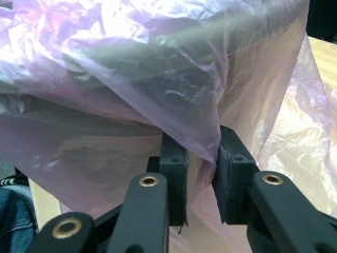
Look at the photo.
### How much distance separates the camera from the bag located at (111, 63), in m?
0.072 metres

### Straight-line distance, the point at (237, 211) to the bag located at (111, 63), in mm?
64 millimetres

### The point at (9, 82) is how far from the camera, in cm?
7.7 centimetres

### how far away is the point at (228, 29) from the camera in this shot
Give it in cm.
7.9 centimetres

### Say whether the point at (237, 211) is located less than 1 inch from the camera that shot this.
No

